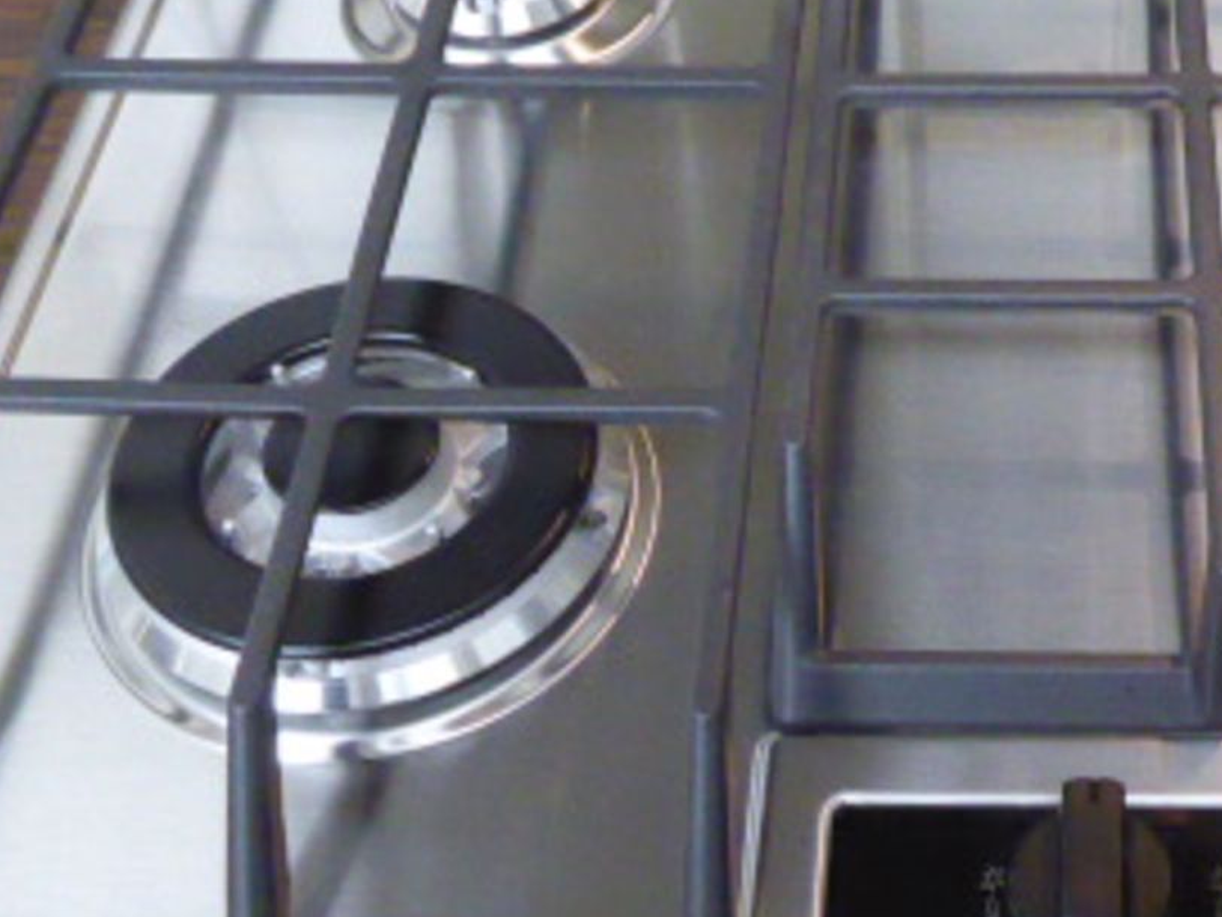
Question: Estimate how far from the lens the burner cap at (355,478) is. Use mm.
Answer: 806 mm or so.

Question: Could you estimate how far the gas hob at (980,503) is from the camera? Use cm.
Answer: About 85.4 cm from the camera.

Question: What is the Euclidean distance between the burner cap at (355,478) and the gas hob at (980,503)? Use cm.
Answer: My estimate is 16.9 cm.

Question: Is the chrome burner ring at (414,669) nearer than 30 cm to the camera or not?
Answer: No

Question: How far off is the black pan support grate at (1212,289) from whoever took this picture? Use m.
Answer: Maybe 0.803 m.

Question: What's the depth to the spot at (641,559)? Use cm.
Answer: It's about 84.1 cm away.

